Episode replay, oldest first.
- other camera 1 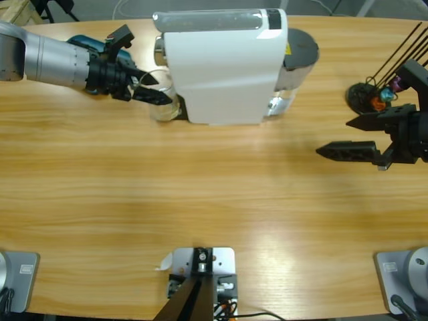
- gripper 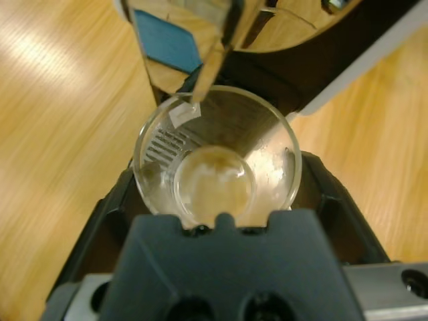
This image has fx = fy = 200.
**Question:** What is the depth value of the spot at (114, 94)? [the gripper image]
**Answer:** 199 mm

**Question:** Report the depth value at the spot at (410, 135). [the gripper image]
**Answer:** 251 mm

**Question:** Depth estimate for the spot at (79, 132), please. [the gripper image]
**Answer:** 186 mm

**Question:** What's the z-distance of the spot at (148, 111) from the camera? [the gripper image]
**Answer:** 201 mm

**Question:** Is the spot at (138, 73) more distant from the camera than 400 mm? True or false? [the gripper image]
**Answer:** False

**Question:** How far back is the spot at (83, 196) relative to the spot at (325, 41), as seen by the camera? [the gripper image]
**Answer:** 114 mm

